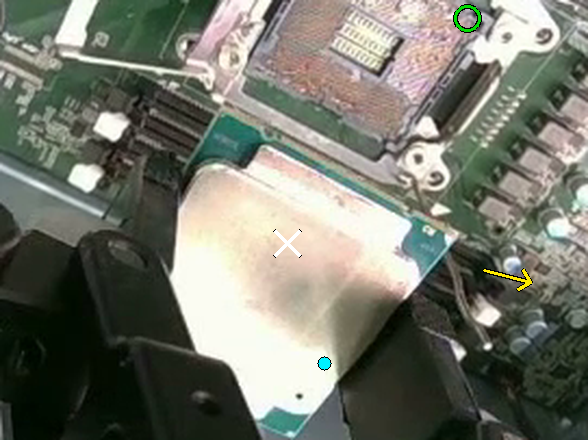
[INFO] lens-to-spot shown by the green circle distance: 28 cm
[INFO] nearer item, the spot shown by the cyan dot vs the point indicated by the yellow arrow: the spot shown by the cyan dot
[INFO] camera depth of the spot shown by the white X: 15 cm
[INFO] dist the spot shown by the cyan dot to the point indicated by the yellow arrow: 19 cm
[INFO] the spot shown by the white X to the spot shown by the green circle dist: 15 cm
